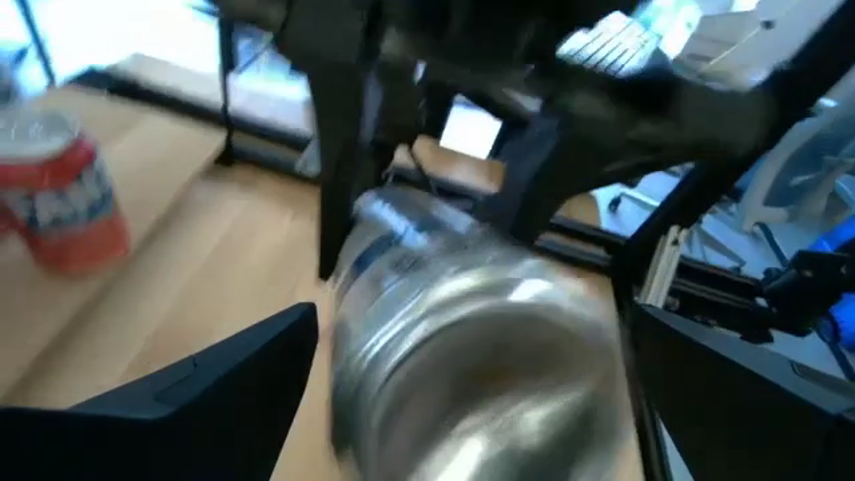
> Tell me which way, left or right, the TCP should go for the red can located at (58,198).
The answer is left.
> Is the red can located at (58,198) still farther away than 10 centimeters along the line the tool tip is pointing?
yes
